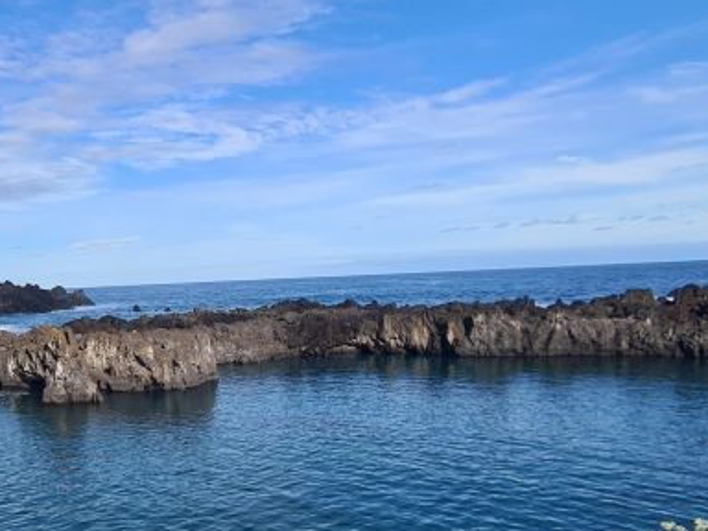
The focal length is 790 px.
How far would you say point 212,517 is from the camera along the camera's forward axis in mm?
26519

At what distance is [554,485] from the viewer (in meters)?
29.8

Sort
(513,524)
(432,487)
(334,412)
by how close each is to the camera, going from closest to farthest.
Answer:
1. (513,524)
2. (432,487)
3. (334,412)

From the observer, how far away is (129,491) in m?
30.0

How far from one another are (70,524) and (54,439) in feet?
51.6

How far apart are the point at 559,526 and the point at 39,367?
1696 inches

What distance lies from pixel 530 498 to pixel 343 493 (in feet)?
21.1

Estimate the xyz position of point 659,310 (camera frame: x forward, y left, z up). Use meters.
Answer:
(73.75, -25.76, -4.10)

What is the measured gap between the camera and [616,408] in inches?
1830

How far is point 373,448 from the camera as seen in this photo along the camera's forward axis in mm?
36785

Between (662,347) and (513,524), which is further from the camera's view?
(662,347)

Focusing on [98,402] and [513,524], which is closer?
[513,524]

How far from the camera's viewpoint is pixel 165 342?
58742 mm

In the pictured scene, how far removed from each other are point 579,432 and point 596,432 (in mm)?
734

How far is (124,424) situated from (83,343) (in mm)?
13109

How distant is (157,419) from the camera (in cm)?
4592

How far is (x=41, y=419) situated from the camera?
46233 mm

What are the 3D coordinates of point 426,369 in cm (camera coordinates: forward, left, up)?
(6649, -559, -864)

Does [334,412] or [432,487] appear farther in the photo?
[334,412]

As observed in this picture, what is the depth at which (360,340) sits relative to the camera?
80504 millimetres

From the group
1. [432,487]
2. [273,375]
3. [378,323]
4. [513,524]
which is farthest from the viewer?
[378,323]

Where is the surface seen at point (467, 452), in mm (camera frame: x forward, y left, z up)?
(35585, -4751, -8246)

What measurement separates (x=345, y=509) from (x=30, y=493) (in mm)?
12855
